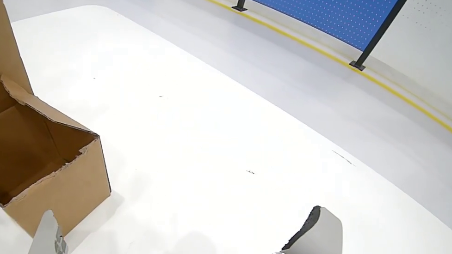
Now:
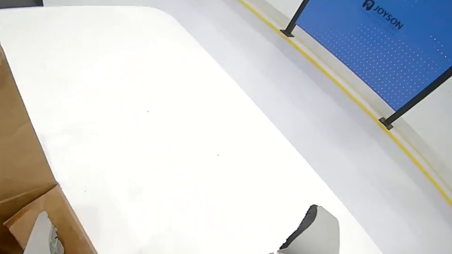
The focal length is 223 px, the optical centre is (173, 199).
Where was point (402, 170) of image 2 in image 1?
[384, 104]
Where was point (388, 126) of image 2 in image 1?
[360, 67]
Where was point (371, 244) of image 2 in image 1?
[319, 136]
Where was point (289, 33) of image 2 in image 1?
[242, 8]
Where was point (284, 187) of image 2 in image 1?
[227, 108]
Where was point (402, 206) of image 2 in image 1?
[393, 137]
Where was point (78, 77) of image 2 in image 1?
[32, 68]
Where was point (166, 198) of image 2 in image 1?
[120, 134]
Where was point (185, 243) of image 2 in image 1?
[142, 161]
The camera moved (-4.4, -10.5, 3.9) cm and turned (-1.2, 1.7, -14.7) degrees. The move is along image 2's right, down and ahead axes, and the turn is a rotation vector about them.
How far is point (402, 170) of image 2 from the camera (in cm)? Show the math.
In image 1: (384, 104)
Lens distortion: too large to triangulate
Depth by eye ≈ 164.2 cm
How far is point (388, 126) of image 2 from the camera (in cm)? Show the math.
In image 1: (360, 67)
Lens distortion: too large to triangulate
Depth by eye ≈ 191.5 cm
